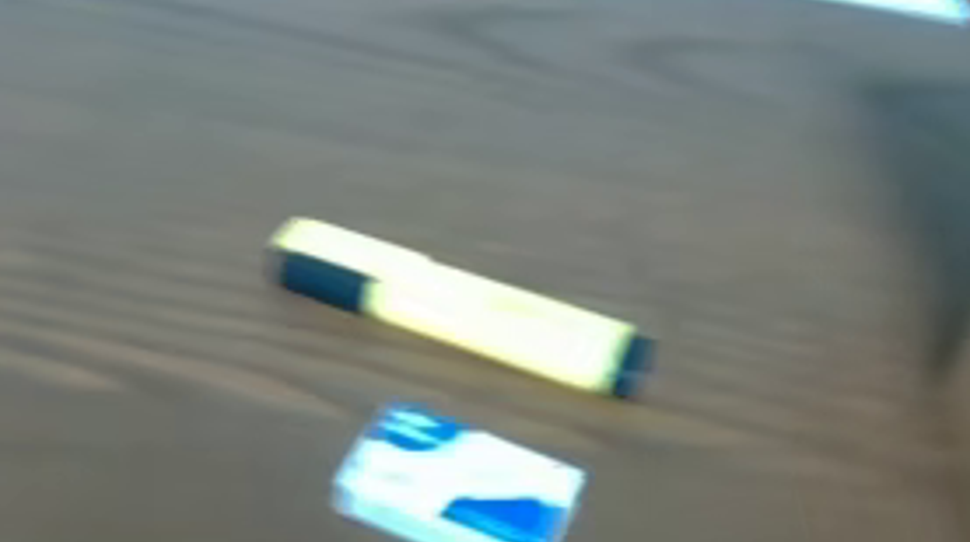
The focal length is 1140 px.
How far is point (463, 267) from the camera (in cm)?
37.7
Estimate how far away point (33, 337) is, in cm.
32.1
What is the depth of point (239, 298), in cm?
34.7
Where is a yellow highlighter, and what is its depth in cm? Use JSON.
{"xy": [351, 271], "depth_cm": 34.2}
